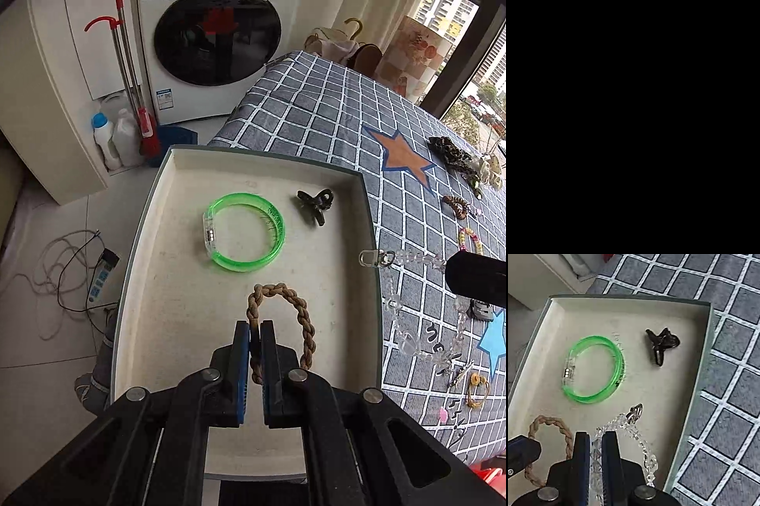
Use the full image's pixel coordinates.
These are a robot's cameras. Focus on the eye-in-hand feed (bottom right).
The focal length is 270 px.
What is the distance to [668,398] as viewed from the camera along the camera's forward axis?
263mm

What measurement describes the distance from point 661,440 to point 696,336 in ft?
0.363

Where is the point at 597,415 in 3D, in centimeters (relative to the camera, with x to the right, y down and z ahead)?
(-3.9, 3.8, 28.5)

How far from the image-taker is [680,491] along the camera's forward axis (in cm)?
23.4

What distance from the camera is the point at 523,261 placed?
3.003 ft

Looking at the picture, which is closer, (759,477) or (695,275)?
(759,477)

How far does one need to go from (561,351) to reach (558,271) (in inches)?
33.08

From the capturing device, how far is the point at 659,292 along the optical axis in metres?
0.313

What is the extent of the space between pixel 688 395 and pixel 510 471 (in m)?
0.172

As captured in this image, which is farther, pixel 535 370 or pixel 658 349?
pixel 535 370

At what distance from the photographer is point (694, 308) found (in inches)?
10.22

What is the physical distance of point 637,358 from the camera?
0.947 ft

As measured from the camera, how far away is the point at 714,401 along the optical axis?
25.0 centimetres

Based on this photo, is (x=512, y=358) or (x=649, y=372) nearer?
(x=649, y=372)

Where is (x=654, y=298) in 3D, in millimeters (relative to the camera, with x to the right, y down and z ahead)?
(22, -84, 273)

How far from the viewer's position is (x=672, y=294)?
30.5cm

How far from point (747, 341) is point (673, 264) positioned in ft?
0.463
